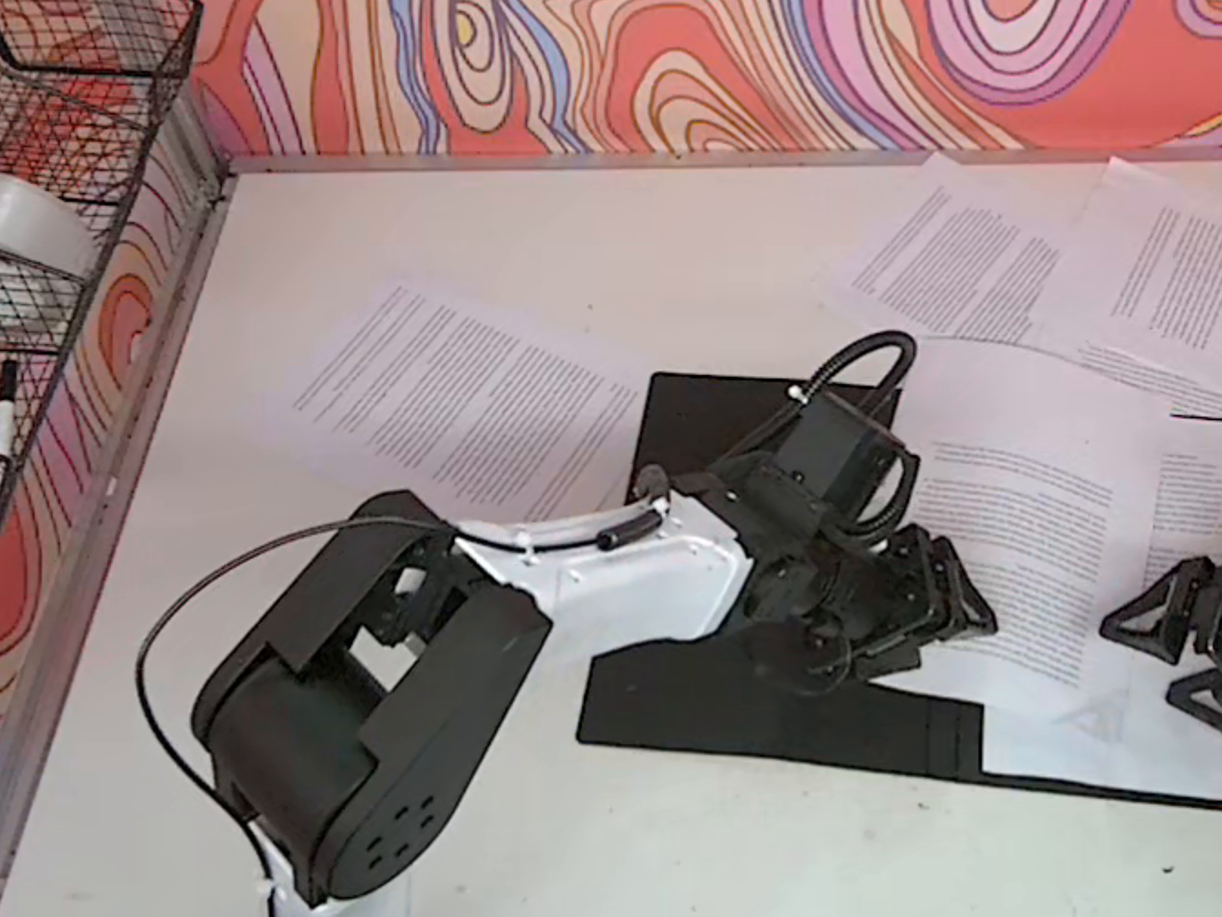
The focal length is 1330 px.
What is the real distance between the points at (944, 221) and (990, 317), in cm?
11.6
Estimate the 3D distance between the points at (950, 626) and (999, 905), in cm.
18.0
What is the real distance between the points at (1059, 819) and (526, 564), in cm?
48.6
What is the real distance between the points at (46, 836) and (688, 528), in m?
0.53
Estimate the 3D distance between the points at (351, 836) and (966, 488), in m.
0.60
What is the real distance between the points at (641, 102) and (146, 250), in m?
0.46
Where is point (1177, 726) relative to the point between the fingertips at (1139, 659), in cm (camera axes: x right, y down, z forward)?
2.4, 4.3, -0.6
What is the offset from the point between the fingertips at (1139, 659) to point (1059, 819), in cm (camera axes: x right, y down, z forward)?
-5.9, 9.7, -2.6
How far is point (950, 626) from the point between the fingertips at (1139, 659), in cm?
16.3
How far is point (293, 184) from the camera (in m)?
1.26
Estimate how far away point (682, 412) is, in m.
1.06
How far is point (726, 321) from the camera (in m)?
1.12
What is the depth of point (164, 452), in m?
1.04
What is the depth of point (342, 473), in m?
1.02
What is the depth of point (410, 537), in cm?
52.0
